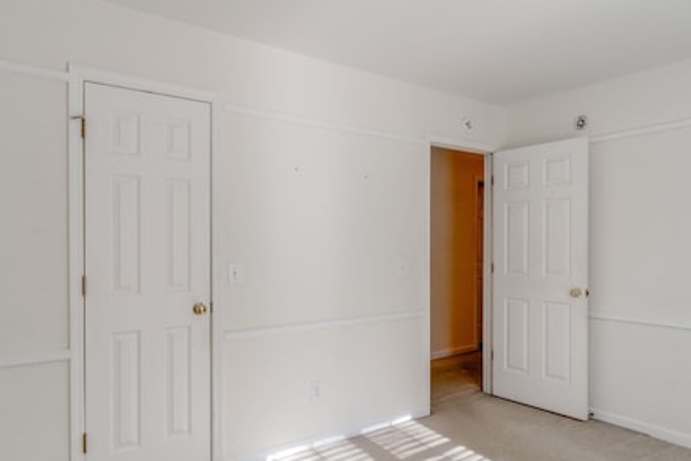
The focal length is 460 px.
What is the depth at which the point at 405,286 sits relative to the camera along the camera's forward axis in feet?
11.6

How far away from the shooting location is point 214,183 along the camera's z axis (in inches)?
105

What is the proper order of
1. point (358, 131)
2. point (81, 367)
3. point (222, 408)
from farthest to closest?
point (358, 131) → point (222, 408) → point (81, 367)

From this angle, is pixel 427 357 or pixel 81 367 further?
pixel 427 357

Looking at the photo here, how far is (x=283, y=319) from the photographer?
2902 mm

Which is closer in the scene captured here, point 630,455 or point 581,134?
point 630,455

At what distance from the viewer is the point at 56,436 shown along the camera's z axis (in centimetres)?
215

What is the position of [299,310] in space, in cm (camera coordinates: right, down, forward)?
(-30, 52, 298)

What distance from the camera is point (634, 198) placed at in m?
3.39

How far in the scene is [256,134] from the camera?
2.83m

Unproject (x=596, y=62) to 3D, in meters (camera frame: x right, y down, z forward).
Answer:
(1.71, -1.14, 3.20)

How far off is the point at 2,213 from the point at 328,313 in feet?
6.15

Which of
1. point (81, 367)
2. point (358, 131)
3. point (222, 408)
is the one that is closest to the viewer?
point (81, 367)

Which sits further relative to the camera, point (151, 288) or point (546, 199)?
point (546, 199)

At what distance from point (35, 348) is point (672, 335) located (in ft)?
12.6

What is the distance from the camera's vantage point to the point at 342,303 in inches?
125

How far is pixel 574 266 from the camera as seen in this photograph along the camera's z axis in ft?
11.6

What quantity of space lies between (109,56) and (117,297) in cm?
124

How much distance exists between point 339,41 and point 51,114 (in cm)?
161

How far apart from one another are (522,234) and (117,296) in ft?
10.1

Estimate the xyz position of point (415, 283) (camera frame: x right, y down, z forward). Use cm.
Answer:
(54, 42, 358)

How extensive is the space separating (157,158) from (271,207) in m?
0.71

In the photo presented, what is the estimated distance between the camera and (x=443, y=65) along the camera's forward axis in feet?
10.6
